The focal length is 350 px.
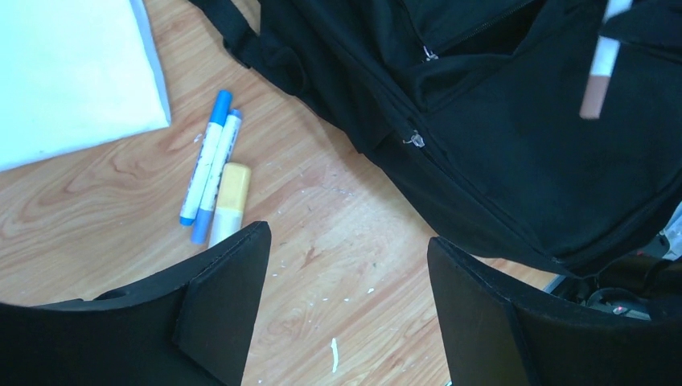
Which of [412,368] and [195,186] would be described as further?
[412,368]

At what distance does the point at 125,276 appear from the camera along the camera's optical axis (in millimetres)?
294

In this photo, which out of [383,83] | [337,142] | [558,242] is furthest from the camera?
[337,142]

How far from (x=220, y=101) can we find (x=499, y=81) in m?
0.245

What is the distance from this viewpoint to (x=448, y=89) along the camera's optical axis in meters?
0.275

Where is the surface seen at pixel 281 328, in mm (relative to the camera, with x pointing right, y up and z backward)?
(-62, -125, -327)

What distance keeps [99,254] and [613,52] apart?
1.411 feet

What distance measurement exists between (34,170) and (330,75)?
25.3 centimetres

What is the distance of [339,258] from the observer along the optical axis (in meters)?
0.341

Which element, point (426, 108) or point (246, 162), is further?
point (246, 162)

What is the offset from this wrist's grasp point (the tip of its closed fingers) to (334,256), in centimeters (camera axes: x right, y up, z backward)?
(-1.2, -4.0, -19.1)

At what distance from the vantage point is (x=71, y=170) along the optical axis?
0.284 meters

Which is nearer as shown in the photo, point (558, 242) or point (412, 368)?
point (558, 242)

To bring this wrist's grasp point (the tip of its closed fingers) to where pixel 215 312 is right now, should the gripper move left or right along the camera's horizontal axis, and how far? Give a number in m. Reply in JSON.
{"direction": "left", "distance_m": 0.035}

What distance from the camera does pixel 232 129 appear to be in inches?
12.10

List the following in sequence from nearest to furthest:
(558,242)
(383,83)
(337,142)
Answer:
(383,83), (558,242), (337,142)

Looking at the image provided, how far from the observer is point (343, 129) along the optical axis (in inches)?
12.20

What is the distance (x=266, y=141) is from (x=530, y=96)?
0.796 feet

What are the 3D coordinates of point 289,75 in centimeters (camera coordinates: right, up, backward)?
(-5.2, 11.0, -31.5)

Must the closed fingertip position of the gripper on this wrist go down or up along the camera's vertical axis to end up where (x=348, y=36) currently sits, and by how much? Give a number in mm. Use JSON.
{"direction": "up", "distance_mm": 133}

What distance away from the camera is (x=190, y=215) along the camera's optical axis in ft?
0.978

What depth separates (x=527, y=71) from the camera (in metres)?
0.311

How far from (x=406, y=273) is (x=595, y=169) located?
19.7 cm

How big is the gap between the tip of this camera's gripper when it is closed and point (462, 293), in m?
0.059

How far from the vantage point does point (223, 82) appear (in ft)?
1.030

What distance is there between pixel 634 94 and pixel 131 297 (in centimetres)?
39.9

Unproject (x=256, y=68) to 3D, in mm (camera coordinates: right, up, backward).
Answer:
(-81, 115, -311)
